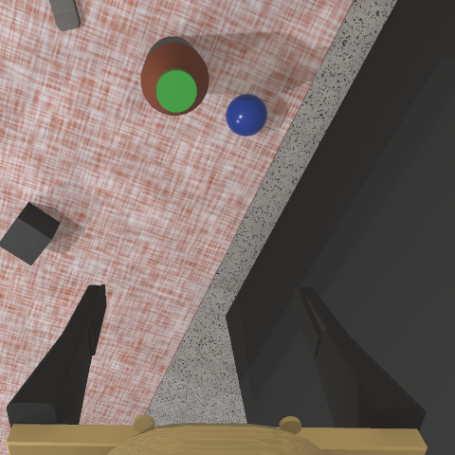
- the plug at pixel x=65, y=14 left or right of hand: left
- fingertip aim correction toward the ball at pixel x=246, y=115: right by 7 cm; up by 0 cm
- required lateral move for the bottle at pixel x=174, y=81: left
